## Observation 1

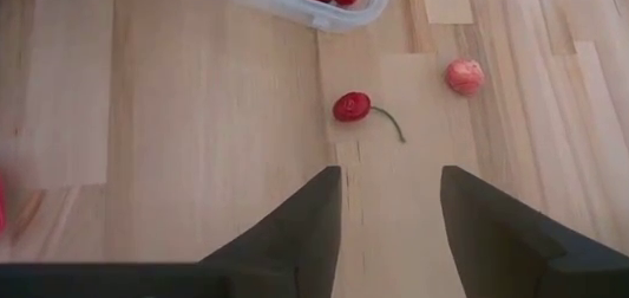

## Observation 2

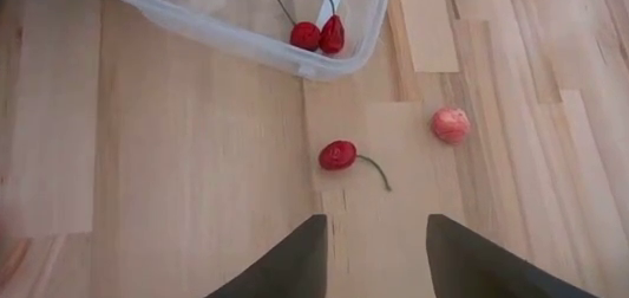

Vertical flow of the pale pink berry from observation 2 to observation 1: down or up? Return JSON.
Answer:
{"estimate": "up"}
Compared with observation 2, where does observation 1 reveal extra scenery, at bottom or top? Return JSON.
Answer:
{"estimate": "bottom"}
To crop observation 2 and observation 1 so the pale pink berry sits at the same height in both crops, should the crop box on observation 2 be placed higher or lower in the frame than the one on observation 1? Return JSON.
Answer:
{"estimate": "lower"}
